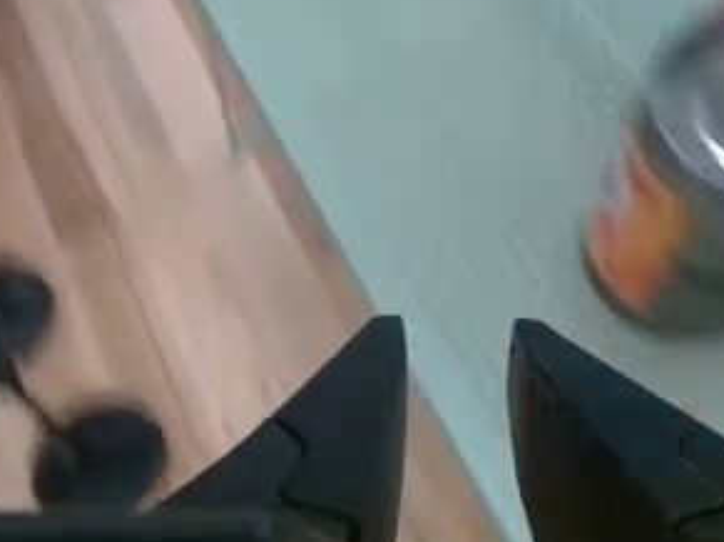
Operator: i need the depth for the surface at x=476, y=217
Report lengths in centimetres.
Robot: The camera is 32.0 centimetres from the surface at x=476, y=217.
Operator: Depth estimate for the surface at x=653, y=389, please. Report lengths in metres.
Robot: About 0.287 metres from the camera.
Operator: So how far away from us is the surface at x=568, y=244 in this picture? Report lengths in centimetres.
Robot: Approximately 31.5 centimetres.
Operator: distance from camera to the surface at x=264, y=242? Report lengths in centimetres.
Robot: The depth is 48.6 centimetres.
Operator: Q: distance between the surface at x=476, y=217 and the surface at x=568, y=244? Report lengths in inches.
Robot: roughly 1.5 inches
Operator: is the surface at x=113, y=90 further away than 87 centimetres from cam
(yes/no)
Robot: No.
